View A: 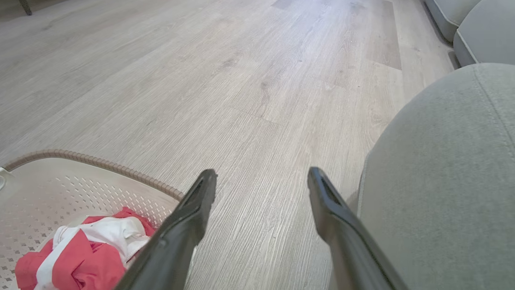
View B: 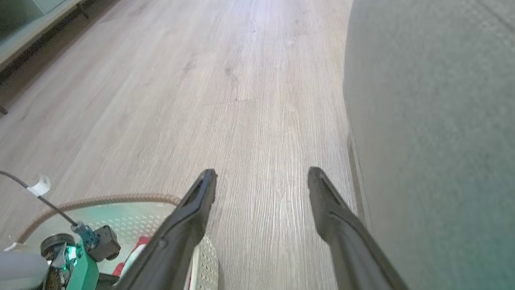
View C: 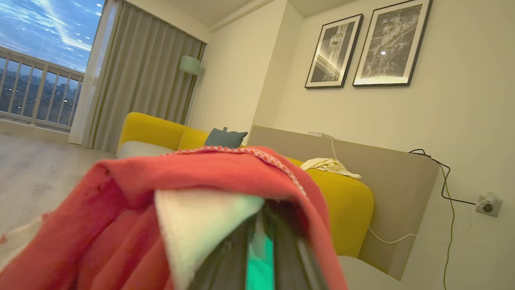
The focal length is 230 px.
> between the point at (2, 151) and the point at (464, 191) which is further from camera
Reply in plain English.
That's the point at (2, 151).
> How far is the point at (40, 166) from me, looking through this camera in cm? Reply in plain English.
Maybe 192.9cm.
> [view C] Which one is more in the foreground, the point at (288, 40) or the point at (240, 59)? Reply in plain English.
The point at (288, 40).
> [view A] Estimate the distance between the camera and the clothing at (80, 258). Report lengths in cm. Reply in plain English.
Roughly 28.8cm.
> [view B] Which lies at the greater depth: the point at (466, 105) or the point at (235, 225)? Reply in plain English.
It would be the point at (235, 225).
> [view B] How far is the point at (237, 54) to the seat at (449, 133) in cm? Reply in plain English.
Looks like 76.6cm.
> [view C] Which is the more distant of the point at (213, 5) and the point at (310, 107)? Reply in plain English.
My answer is the point at (213, 5).
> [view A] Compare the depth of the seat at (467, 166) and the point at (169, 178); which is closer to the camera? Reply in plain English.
The seat at (467, 166).
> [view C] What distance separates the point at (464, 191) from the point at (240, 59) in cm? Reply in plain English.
Straight line: 244.3cm.
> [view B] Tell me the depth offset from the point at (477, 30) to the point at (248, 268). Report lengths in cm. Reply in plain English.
Roughly 27.8cm farther from the camera.
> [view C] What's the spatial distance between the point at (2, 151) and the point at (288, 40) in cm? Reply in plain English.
Best guess: 287.9cm.
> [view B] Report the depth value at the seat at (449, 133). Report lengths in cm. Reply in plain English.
Roughly 11.3cm.
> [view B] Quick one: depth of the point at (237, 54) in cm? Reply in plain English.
Estimated at 79.4cm.
